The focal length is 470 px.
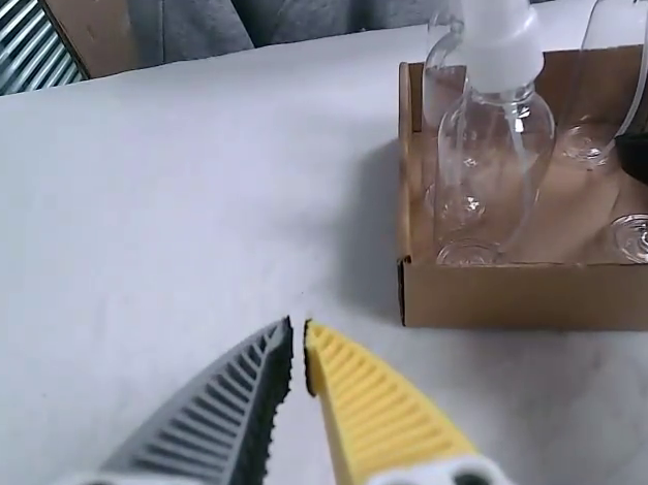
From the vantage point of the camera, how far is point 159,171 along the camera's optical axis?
0.974 feet

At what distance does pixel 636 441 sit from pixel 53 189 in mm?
332

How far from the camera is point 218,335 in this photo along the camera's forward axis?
8.48 inches

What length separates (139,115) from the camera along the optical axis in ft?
1.12

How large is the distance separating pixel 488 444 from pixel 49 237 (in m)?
0.25

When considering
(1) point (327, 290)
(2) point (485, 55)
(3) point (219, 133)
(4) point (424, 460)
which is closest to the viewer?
(4) point (424, 460)

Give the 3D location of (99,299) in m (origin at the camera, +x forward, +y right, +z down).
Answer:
(0.238, -0.114, 0.029)

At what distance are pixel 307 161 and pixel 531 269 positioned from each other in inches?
6.09

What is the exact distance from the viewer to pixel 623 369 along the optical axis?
0.599 feet

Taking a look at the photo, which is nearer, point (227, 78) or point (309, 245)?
point (309, 245)

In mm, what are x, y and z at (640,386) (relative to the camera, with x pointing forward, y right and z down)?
(178, 121, 55)

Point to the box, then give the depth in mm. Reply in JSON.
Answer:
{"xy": [488, 294], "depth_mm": 183}

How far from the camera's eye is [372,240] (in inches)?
9.41

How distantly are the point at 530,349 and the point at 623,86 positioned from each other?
16.2 centimetres

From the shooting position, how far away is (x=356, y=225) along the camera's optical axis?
24.7 cm

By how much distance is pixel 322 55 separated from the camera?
1.193ft

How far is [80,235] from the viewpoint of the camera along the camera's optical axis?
0.27m
